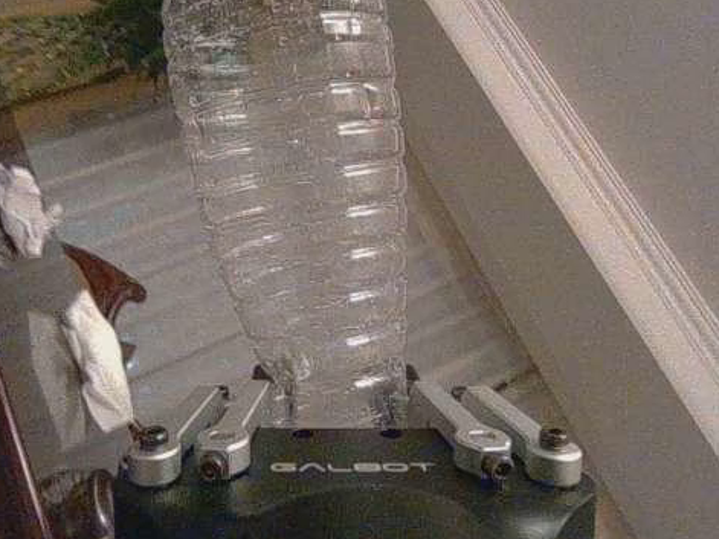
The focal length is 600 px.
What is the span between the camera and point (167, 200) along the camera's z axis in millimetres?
2764

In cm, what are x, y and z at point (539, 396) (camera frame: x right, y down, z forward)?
(80.4, 56.8, 280.5)

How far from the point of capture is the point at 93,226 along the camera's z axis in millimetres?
2641

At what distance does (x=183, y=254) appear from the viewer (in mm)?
2680

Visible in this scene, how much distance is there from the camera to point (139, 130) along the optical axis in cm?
285.7

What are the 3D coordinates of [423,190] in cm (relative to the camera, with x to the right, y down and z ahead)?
(31.5, -40.0, 301.9)

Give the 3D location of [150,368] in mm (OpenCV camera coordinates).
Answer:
(-886, 421, 2483)

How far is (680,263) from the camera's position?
77.78 inches

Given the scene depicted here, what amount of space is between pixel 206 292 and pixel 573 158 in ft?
5.204

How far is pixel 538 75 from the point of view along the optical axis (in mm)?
2142

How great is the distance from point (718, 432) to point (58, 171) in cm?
277.8

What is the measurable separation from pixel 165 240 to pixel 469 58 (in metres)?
1.527

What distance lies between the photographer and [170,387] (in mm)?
2472

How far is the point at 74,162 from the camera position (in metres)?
2.723

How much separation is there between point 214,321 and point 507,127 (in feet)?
4.744

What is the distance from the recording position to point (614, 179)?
80.81 inches
